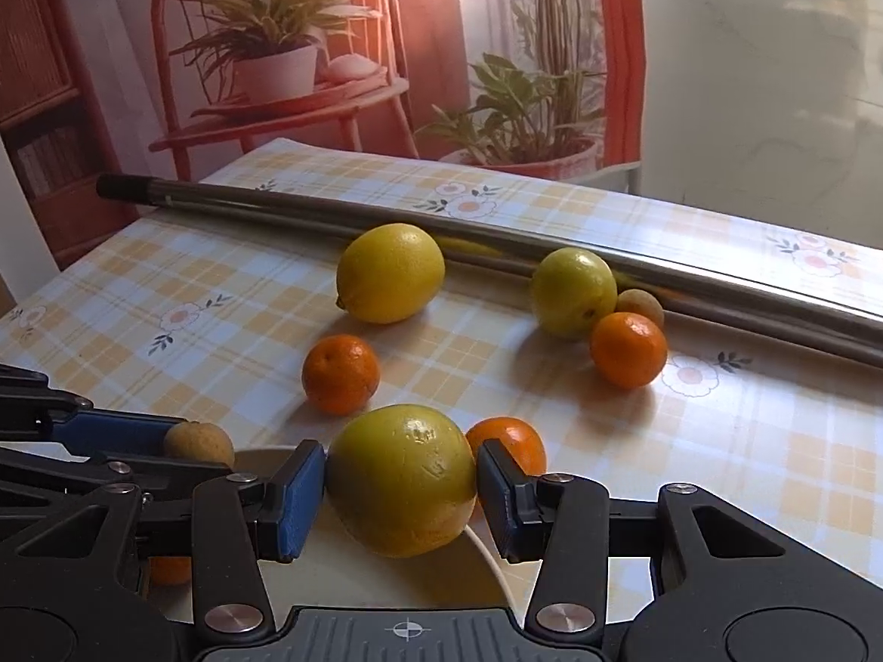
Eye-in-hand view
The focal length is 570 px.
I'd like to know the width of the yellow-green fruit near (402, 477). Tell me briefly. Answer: 1.5 in or so.
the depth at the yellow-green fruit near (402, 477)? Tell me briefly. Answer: About 5.1 in.
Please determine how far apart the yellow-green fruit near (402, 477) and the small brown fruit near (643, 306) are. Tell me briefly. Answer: It comes to 7.8 in.
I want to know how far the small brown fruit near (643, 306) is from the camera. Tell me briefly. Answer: Around 10.8 in.
